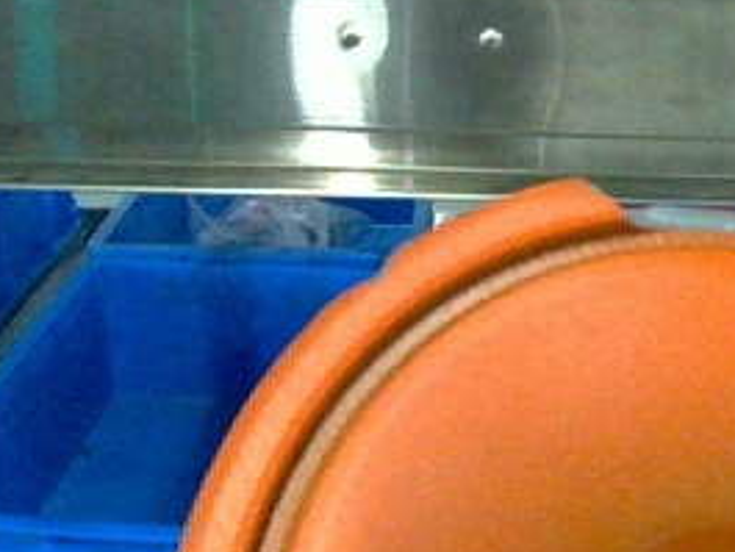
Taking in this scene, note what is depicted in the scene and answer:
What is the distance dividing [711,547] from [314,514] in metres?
0.033

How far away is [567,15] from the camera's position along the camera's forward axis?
0.441 metres

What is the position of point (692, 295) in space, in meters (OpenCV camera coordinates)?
(0.029, 0.002, 0.098)

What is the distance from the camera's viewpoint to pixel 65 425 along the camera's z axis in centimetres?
106.1

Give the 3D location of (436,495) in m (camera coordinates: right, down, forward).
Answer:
(0.006, 0.018, 0.095)

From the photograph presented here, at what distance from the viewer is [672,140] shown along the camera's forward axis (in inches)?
18.18

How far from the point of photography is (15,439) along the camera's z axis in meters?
0.950

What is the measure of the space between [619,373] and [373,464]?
23 mm

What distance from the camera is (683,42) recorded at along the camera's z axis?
1.449 feet

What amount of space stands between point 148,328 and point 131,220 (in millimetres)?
148

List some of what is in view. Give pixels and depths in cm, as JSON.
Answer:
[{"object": "orange cap", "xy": [719, 539], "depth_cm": 9.1}]

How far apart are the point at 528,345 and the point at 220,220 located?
1276 mm

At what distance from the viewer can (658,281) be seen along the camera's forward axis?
0.099 m

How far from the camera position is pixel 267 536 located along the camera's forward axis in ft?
0.317

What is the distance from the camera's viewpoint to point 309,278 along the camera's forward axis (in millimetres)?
1113
